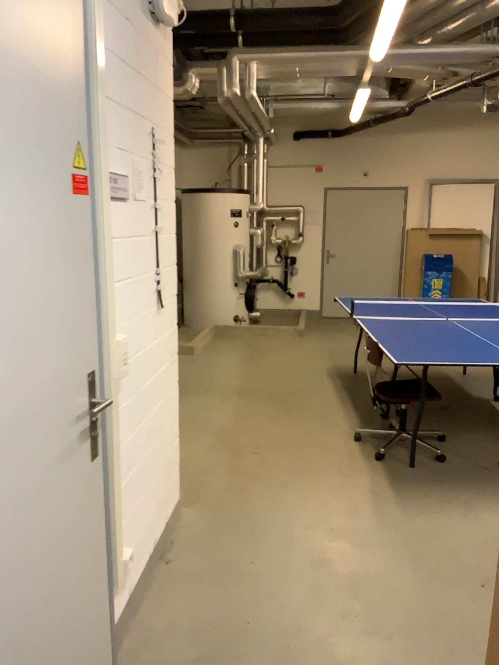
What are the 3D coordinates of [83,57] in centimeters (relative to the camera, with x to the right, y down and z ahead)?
(-46, -75, 156)

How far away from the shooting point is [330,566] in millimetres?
2543

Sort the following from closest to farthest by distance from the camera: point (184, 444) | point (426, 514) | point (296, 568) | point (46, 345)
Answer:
point (46, 345), point (296, 568), point (426, 514), point (184, 444)

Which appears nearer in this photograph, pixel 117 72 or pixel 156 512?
pixel 117 72

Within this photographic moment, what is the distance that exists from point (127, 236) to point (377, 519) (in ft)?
6.46

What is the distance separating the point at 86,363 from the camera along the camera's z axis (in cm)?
165

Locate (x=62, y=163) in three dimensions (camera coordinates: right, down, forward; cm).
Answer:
(-48, -42, 144)

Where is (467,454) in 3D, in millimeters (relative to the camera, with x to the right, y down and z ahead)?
(1452, 857, 3703)

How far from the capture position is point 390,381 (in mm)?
3820

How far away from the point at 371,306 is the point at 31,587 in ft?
12.1

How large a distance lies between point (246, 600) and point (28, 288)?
1.66 meters

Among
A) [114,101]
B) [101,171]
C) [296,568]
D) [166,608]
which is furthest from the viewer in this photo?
[296,568]

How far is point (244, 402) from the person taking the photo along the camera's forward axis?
472cm

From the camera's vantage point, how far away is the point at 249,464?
11.7ft

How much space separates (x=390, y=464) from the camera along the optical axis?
11.7ft

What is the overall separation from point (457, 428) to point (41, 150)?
3699mm

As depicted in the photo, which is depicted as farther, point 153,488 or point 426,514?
point 426,514

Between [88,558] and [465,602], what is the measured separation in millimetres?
1568

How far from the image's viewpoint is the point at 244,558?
2586mm

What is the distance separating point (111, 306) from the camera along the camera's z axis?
6.02ft

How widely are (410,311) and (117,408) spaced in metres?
3.05

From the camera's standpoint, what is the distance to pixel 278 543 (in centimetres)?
271
